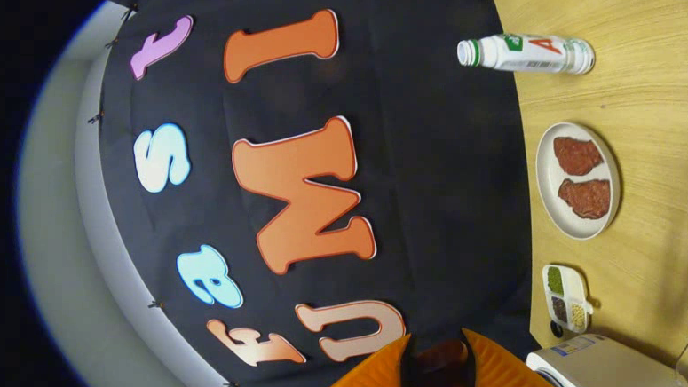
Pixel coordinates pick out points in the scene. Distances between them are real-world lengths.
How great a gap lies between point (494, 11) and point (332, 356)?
127.5 cm

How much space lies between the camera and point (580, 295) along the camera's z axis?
0.360m

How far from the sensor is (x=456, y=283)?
28.03 inches

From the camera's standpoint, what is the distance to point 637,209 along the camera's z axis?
21.0 centimetres

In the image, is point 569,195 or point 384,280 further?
point 384,280

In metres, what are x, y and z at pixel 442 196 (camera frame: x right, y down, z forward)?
(0.236, 0.008, 0.657)

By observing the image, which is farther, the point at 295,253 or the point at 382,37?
the point at 295,253

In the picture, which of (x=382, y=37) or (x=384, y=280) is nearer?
(x=382, y=37)

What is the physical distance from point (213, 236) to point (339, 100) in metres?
0.530

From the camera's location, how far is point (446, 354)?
0.102 metres

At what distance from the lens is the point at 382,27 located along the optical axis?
1.904 feet

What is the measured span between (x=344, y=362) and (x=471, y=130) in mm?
916

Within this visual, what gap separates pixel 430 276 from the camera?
2.333ft

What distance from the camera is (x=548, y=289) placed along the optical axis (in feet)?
1.549

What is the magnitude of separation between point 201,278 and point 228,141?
48.0 cm

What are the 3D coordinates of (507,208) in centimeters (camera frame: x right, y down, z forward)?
(41.3, 4.0, 64.1)

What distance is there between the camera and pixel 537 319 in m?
0.587
